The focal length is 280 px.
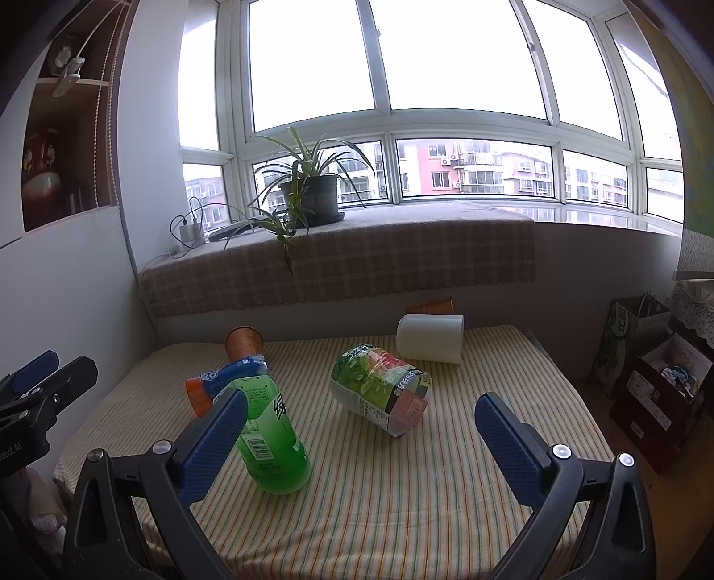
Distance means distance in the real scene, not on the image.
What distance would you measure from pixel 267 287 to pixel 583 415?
583mm

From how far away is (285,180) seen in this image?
1.885 feet

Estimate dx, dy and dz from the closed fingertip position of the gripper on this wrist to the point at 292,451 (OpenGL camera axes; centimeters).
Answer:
(-6.2, -9.3, -9.4)

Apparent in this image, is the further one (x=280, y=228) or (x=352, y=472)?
(x=280, y=228)

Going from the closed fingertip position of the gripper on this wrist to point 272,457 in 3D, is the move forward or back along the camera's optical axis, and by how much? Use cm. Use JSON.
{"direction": "forward", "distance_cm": 7.8}

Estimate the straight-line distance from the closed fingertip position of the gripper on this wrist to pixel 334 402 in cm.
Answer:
24.9

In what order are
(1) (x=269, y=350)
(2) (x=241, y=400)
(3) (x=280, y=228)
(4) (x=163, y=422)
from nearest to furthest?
(2) (x=241, y=400) → (4) (x=163, y=422) → (3) (x=280, y=228) → (1) (x=269, y=350)

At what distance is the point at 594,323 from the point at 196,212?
123.8cm

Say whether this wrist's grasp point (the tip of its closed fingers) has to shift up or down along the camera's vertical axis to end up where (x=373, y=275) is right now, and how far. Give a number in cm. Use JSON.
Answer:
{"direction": "up", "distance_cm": 10.1}

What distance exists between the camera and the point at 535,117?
935 mm

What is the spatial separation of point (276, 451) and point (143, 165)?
82.5 cm

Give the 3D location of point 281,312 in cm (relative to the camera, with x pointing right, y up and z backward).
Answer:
(-16.1, -0.6, -55.8)

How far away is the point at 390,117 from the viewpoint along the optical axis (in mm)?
990

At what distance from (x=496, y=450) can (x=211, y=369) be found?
50.3cm

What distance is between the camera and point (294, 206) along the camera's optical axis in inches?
18.32

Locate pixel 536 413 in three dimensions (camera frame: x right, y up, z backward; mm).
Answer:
(222, -130, -273)

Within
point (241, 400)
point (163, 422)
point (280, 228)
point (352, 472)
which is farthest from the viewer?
point (280, 228)

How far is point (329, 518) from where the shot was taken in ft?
0.665

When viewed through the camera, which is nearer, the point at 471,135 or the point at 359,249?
the point at 359,249

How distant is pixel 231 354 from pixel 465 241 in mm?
457

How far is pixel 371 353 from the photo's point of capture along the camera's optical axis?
0.312 meters

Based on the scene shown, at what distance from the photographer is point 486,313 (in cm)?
52.5

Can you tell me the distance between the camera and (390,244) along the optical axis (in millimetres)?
487

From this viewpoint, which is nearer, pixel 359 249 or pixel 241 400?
pixel 241 400

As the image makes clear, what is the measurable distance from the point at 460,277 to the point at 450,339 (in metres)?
0.180

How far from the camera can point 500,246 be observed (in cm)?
46.8

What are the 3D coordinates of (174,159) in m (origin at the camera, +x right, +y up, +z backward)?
(-0.606, 0.494, -0.652)
